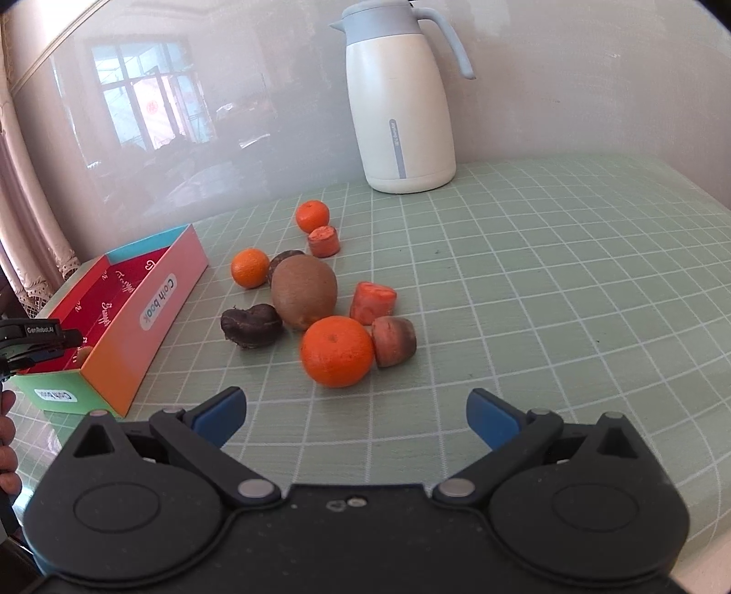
Query: If the image is revealed gradually from the bottom up, which of the kiwi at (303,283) or the jug appears last?
Result: The jug
Query: Which is nearer to bumping into the top border of the picture: the kiwi or the jug?
Result: The jug
Query: Suppose a depth sensor read the small orange at (336,347) as exactly as far away as the jug, and the reading for the jug was accurate. Was the reading for the small orange at (336,347) too low or too high?
Result: Too high
